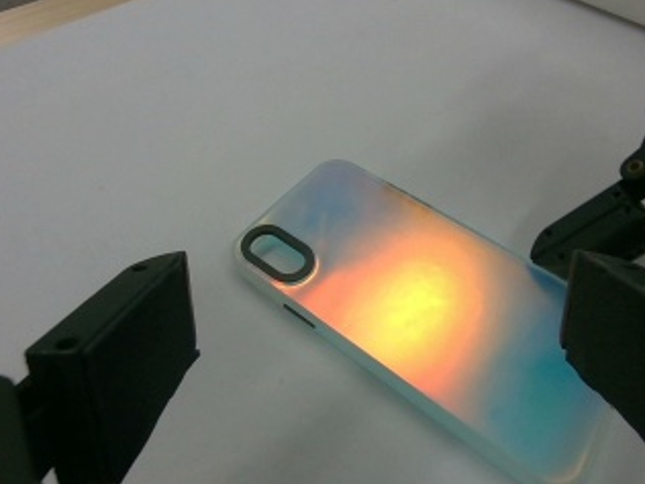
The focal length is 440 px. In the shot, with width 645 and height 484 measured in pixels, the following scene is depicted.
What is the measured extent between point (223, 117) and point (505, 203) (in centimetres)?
15.5

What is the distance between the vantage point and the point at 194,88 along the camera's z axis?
10.30 inches

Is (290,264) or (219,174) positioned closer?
(290,264)

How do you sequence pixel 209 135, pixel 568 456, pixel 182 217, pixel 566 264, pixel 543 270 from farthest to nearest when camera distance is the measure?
pixel 209 135 → pixel 182 217 → pixel 543 270 → pixel 566 264 → pixel 568 456

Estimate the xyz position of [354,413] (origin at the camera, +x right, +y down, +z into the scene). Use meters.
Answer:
(0.011, 0.059, 0.152)

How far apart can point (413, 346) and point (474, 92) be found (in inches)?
6.53

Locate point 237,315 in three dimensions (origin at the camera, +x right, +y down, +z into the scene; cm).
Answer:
(-3.3, 2.9, 17.5)

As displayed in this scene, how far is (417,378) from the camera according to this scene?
159 mm

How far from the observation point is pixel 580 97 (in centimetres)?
25.3

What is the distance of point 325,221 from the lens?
202 millimetres

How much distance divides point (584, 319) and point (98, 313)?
0.291ft

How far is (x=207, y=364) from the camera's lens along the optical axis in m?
0.164

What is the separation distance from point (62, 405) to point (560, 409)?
153 millimetres

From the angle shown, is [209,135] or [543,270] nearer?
[543,270]

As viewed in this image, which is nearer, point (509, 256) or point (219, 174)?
point (509, 256)

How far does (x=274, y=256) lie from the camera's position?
0.627 feet

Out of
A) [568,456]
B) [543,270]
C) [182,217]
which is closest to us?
[568,456]

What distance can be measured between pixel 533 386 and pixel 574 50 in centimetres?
23.6

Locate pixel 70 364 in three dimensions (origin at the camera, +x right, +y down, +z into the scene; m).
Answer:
(-0.035, 0.017, 0.062)

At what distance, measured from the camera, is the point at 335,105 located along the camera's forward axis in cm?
25.2

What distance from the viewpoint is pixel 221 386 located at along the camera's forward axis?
6.25 inches

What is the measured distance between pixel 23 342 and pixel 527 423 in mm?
184

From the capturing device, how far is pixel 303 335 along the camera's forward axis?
170 mm
